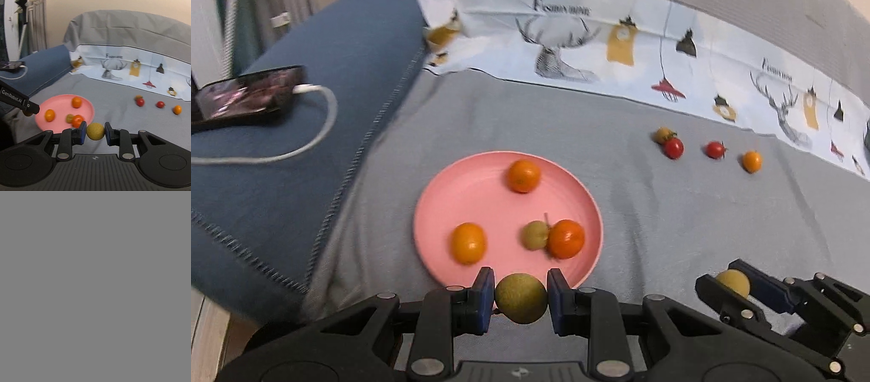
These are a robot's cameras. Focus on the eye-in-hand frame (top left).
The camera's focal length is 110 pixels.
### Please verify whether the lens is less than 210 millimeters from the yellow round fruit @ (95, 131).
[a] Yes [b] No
a

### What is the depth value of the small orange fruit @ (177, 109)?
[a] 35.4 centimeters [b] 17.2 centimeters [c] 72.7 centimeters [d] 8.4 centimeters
a

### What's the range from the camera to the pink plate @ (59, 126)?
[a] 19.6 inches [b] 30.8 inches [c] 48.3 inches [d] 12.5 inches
d

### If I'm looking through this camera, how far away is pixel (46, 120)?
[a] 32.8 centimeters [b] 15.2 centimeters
a

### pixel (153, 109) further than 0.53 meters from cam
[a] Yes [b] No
b

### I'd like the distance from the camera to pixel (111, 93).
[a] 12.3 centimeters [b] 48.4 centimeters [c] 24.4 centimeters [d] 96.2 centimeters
b

